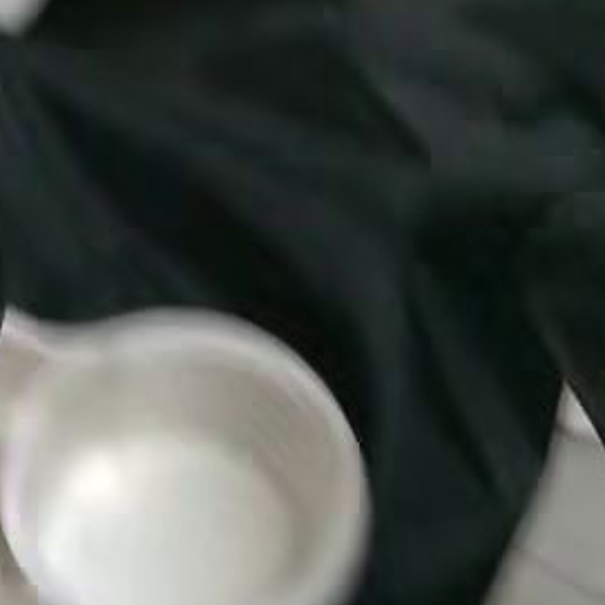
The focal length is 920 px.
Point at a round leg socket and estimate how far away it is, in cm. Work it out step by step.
Location: (181, 514)
Edges: (37, 592), (337, 408)
Size in the image = sqrt((337 - 37)^2 + (592 - 408)^2) = 352 px
Actual size ≈ 5.9 cm
Distance from the camera = focal length * actual size / size in the image = 920 * 5.9 / 352 = 15.4 cm
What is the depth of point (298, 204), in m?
0.244
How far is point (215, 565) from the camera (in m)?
0.157
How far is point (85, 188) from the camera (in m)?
0.243
